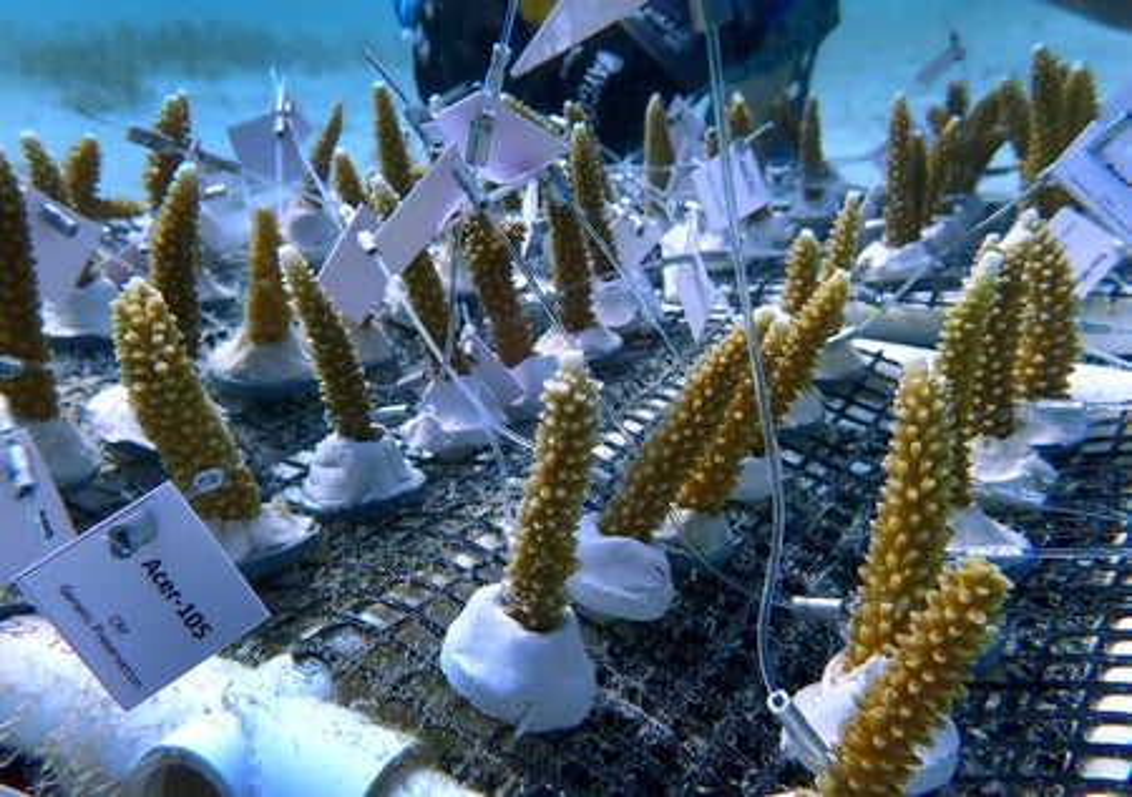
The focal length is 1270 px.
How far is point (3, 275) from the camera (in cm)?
36.2
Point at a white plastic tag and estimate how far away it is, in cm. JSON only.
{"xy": [144, 597], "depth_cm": 26.1}
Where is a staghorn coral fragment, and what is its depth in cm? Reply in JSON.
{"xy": [906, 519], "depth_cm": 26.9}
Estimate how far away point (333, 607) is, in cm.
32.4
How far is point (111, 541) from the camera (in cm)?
25.3
